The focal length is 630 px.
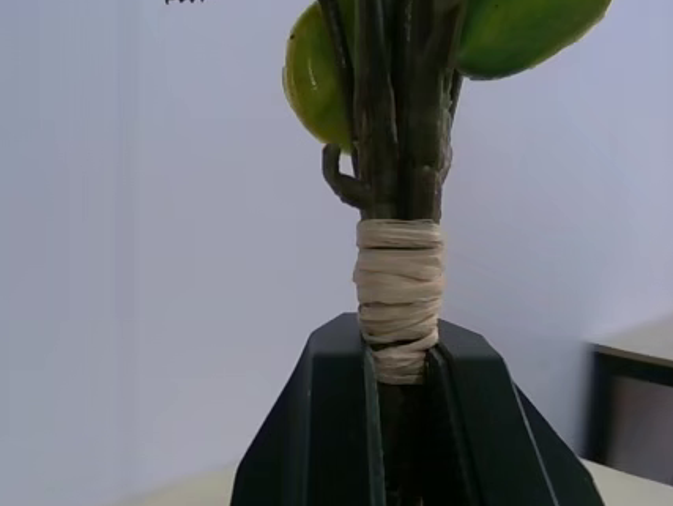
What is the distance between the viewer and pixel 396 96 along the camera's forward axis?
0.275 ft

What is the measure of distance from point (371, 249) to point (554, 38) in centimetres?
3.7

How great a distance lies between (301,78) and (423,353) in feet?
0.144

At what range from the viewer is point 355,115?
0.282ft

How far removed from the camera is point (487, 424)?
6.5 cm

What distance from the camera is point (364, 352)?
0.076 metres

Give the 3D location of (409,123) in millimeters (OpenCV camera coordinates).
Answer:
(10, -17, 83)

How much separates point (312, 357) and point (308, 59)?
0.146 feet

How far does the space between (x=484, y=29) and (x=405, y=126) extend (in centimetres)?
1.7

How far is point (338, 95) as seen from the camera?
0.091 meters

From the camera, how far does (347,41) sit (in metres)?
0.089

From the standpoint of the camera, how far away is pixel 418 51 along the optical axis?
8.2 centimetres

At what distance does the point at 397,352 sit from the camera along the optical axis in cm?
8.1

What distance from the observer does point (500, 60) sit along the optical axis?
8.6cm

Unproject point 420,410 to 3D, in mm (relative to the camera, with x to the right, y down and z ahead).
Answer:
(11, 21, 81)

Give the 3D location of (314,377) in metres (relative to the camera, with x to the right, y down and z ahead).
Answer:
(-0.002, 0.014, 0.070)
